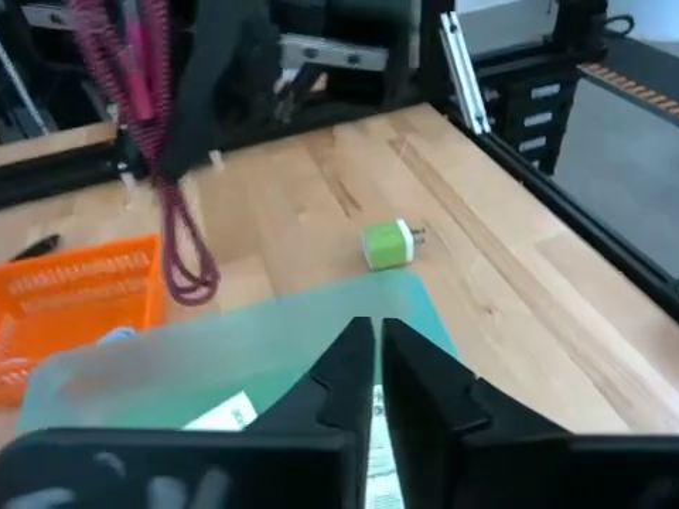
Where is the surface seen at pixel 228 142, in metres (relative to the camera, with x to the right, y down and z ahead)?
(-0.139, -0.140, 0.573)

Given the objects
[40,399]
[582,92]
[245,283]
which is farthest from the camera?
[582,92]

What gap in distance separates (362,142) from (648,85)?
2031 mm

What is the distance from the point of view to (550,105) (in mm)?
671

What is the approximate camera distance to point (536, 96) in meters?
0.654

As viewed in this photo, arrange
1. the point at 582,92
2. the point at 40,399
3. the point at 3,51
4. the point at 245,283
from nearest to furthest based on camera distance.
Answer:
the point at 40,399 → the point at 245,283 → the point at 3,51 → the point at 582,92

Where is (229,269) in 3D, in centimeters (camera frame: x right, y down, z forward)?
(-10.2, 1.4, 42.5)

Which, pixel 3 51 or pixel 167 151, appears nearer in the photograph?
pixel 167 151

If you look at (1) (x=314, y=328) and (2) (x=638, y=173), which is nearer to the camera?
(1) (x=314, y=328)

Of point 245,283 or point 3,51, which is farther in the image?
point 3,51

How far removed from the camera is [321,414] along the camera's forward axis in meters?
0.061

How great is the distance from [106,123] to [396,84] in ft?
1.876

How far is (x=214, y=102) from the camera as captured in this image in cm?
18.6

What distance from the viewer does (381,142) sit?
0.563 meters

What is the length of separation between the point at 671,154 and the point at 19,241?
1.946 metres

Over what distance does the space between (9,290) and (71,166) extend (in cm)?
23.7

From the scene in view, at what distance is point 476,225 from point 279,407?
40.1 centimetres

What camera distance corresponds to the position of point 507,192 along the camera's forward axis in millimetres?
469

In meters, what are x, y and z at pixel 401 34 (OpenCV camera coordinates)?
(0.028, -0.102, 0.213)

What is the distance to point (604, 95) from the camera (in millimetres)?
1986

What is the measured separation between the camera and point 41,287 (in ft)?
1.259

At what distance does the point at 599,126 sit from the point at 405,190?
1.685 metres

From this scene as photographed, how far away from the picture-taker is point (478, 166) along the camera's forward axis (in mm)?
509
